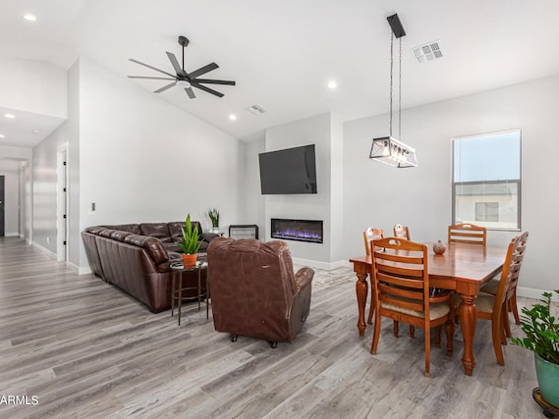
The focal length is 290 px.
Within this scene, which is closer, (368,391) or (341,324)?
(368,391)

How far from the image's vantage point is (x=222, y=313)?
2.75 m

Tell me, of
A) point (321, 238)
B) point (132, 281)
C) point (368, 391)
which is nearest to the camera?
point (368, 391)

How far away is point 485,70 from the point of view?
12.8ft

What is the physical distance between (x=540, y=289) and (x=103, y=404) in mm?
5150

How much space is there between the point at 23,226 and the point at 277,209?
1037 centimetres

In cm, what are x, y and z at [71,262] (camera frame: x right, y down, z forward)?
(-418, 106, 599)

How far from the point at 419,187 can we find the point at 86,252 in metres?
6.03

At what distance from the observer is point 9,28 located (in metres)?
4.48

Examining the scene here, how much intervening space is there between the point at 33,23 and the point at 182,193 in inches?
150

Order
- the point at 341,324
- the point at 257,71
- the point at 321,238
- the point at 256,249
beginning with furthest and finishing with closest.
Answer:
1. the point at 321,238
2. the point at 257,71
3. the point at 341,324
4. the point at 256,249

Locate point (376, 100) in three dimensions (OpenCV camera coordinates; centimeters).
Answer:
(170, -190, 512)

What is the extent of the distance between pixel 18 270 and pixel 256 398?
619 cm

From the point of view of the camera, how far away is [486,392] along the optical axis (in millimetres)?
2005

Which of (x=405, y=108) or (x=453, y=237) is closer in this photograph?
(x=453, y=237)

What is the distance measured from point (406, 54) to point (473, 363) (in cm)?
361

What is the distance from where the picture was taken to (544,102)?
12.9ft

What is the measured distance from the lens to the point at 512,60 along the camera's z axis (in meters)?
3.67

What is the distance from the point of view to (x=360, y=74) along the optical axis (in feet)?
14.7

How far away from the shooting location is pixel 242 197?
835 centimetres

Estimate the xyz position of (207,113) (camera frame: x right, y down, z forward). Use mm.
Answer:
(-1679, -2265, 6957)

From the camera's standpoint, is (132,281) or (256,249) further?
(132,281)

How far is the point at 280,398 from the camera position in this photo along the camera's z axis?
1.97m
